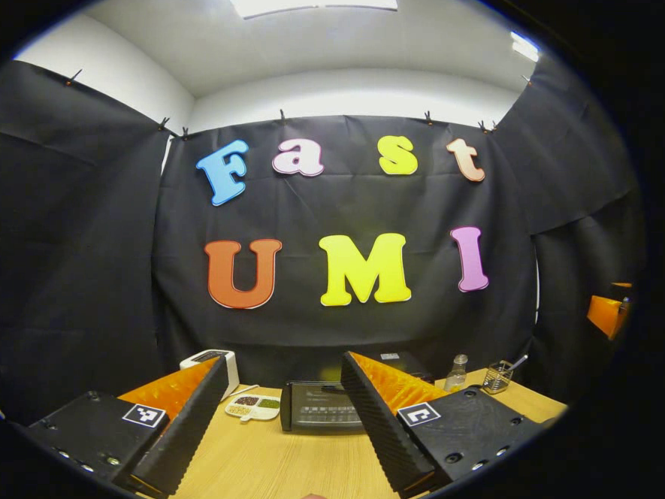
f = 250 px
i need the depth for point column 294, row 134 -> about 1.062 metres
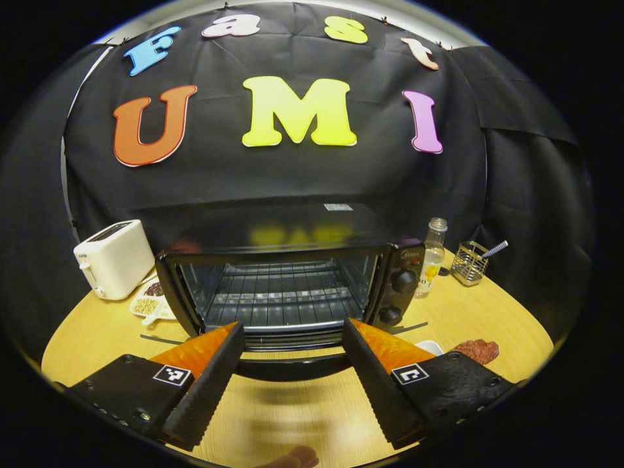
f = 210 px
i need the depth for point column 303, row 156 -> about 0.559 metres
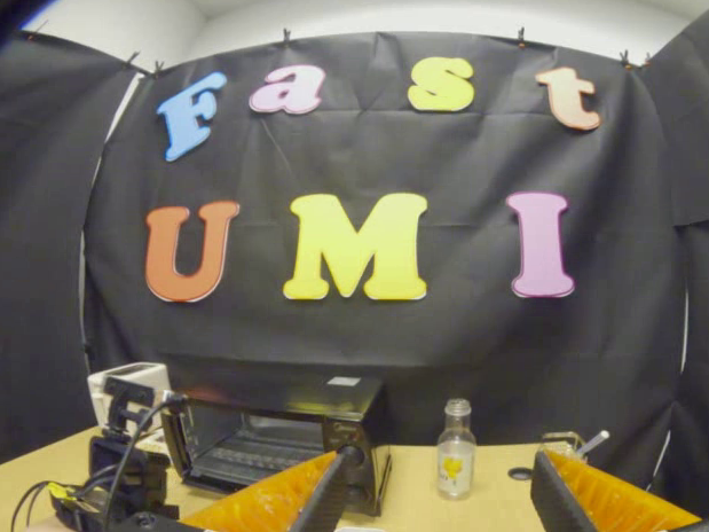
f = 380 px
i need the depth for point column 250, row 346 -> about 0.906 metres
